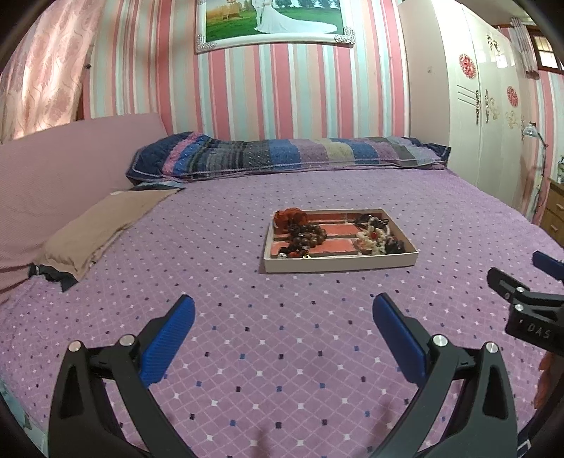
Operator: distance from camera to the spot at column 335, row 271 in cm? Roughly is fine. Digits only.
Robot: 43
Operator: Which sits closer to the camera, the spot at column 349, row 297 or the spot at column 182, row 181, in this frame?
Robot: spot at column 349, row 297
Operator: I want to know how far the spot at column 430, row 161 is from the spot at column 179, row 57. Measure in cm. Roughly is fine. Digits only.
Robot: 227
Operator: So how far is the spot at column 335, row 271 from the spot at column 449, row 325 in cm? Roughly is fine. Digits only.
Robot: 26
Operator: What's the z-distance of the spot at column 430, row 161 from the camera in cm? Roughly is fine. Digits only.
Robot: 124
